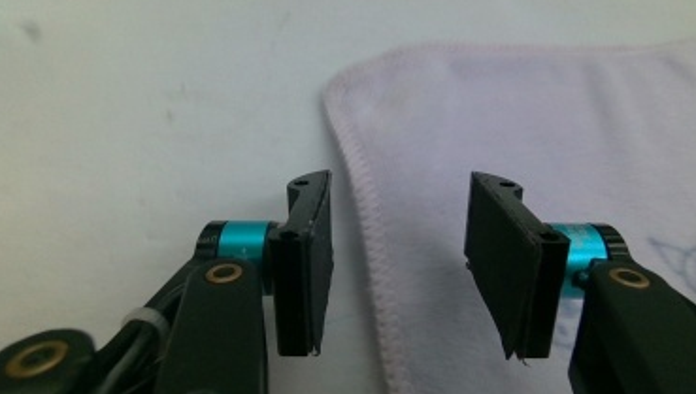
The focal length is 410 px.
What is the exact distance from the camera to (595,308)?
0.213 ft

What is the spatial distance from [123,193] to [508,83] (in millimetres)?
139

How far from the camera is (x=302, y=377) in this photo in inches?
3.70

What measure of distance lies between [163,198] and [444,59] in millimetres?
115

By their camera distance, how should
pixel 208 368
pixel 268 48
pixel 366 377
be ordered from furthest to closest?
pixel 268 48 > pixel 366 377 > pixel 208 368

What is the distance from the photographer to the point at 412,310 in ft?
0.35

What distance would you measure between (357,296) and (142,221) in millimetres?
59

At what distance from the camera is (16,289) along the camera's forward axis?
0.10m

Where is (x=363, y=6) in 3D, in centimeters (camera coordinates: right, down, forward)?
(0.6, -8.0, 17.0)

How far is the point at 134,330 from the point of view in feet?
0.20

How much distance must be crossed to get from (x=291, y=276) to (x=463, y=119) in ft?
0.33

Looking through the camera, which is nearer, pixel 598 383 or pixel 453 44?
pixel 598 383

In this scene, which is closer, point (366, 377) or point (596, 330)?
point (596, 330)

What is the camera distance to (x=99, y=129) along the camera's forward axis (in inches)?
4.73

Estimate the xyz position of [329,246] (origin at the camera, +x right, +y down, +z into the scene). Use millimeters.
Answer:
(-4, 11, 89)

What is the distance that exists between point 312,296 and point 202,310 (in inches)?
0.75

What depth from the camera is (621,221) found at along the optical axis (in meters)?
0.13

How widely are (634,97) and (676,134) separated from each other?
2.2 centimetres

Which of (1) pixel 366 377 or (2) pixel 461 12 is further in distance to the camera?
(2) pixel 461 12

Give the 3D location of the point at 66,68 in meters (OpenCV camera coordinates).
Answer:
(-0.088, -0.040, 0.130)

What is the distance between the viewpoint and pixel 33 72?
127mm

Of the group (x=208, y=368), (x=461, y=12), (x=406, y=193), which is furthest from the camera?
(x=461, y=12)

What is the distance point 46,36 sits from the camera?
0.14m
